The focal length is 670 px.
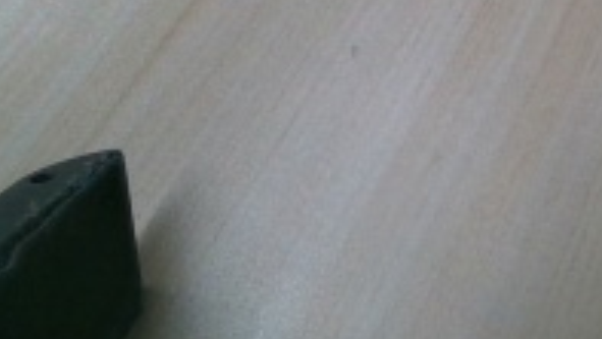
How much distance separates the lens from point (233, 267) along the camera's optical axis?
0.343ft

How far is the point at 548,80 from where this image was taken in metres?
0.110

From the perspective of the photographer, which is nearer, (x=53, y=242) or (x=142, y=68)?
(x=53, y=242)

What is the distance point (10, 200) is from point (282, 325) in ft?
0.135

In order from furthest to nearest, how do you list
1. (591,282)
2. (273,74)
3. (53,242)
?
1. (273,74)
2. (591,282)
3. (53,242)

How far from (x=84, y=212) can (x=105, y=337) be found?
1.6cm

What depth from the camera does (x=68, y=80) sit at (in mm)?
121

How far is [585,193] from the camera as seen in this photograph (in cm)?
10.2

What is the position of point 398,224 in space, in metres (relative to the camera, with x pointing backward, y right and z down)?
(-0.104, 0.016, 0.009)

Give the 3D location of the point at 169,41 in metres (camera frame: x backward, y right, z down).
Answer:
(-0.122, -0.023, -0.023)

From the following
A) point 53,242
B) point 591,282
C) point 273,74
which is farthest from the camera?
point 273,74

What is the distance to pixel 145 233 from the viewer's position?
0.109 metres

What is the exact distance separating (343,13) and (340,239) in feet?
0.140

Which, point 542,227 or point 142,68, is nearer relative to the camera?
point 542,227

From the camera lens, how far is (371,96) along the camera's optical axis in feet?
0.372

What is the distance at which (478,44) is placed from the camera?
11.5 centimetres

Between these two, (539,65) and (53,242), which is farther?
(539,65)

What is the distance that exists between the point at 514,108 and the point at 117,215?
2.56 inches

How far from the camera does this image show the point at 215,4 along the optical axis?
0.124 m

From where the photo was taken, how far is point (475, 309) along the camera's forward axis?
0.319 ft

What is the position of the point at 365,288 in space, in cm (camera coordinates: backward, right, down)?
(-10.1, 1.0, 1.8)

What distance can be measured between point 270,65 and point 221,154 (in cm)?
1.8

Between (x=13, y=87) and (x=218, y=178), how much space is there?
4.1cm
